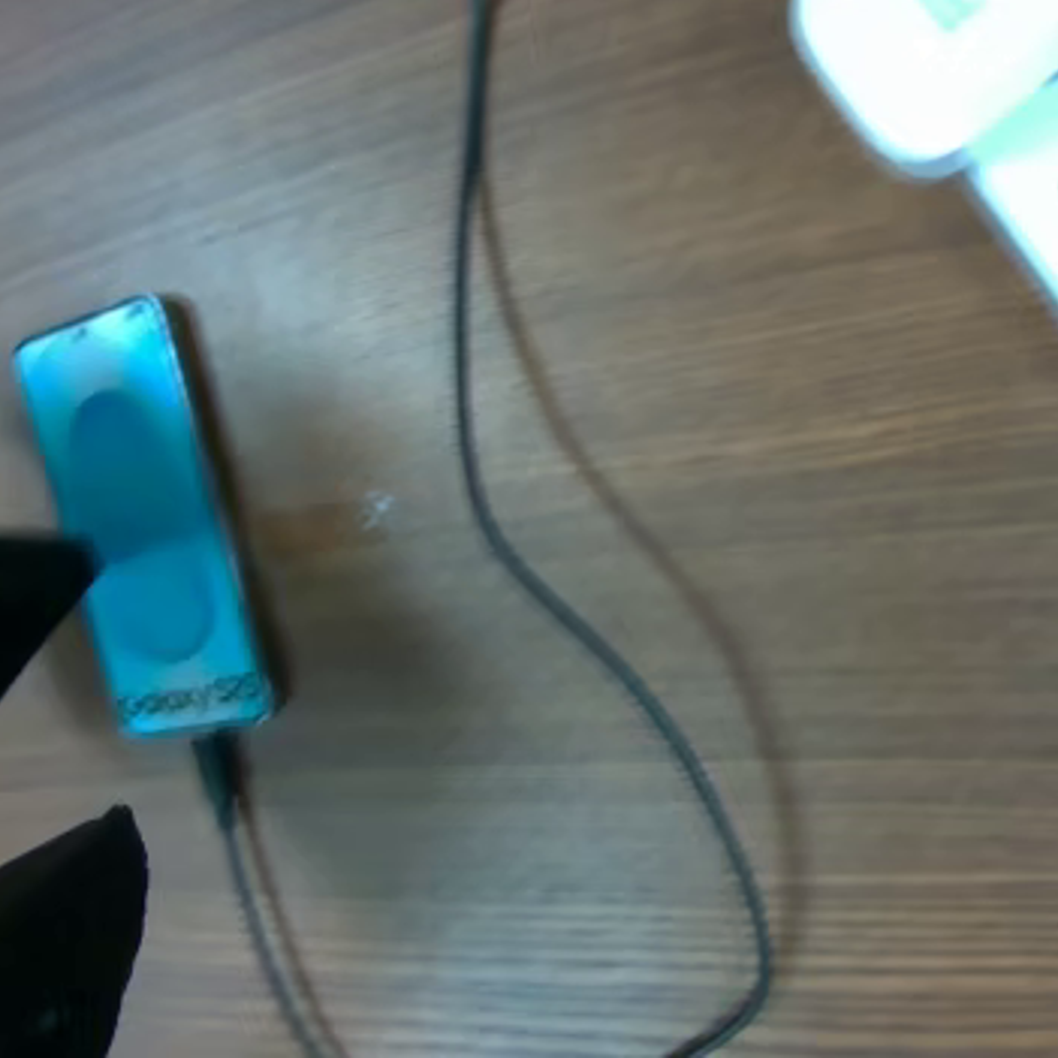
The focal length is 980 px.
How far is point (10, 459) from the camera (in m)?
0.35
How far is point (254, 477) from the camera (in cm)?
32.1
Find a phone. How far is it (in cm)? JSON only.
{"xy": [103, 378], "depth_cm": 32.4}
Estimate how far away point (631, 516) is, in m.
0.28
